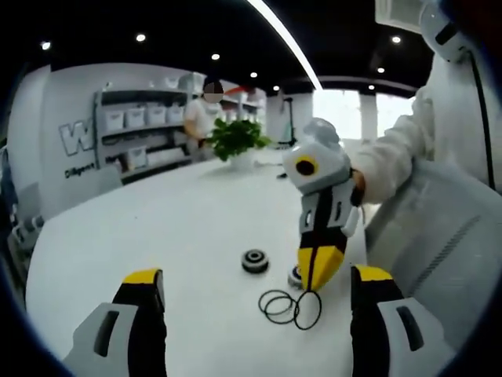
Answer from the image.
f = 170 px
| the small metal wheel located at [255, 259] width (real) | 40 mm |
